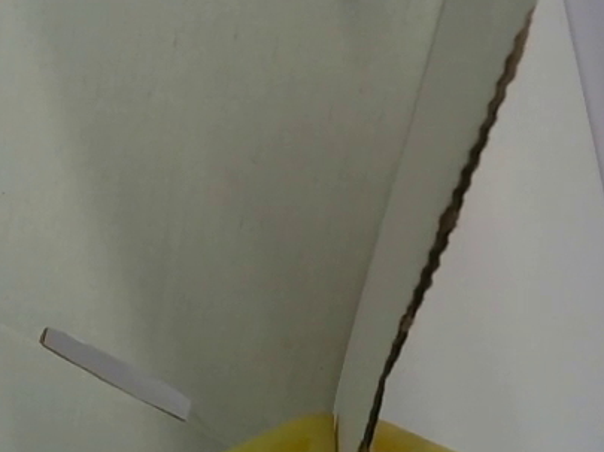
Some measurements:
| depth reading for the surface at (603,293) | 403 mm. |
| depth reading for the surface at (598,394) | 392 mm. |
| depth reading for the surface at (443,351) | 289 mm. |
